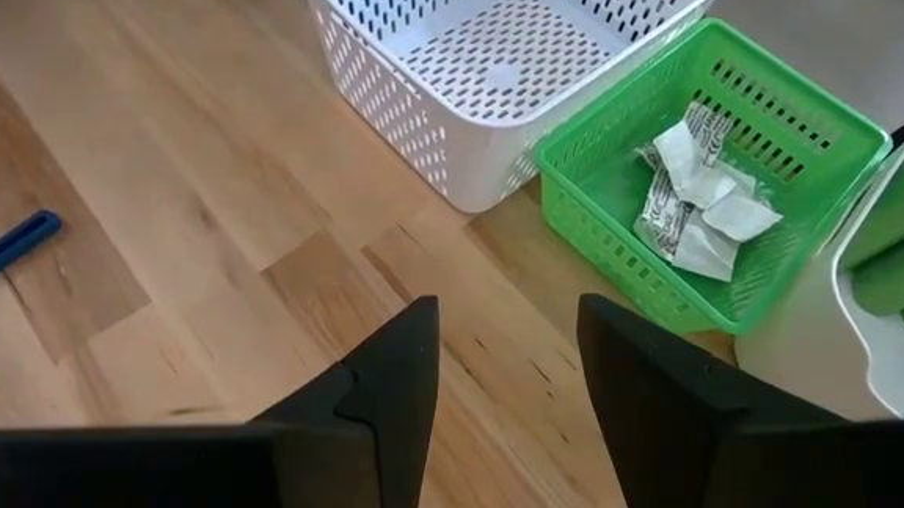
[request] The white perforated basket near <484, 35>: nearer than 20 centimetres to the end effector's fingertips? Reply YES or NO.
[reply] NO
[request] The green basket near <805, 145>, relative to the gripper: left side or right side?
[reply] right
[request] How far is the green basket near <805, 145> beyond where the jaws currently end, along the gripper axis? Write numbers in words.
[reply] eighteen centimetres
